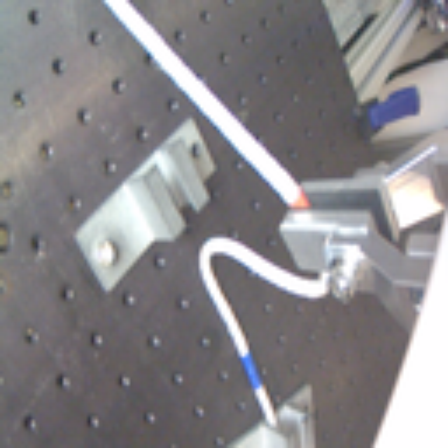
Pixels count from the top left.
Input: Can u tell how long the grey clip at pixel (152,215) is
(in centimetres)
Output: Roughly 9 centimetres.
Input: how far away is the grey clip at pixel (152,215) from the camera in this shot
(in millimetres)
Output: Roughly 195 millimetres.
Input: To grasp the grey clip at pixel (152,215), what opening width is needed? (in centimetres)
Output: Roughly 4 centimetres.
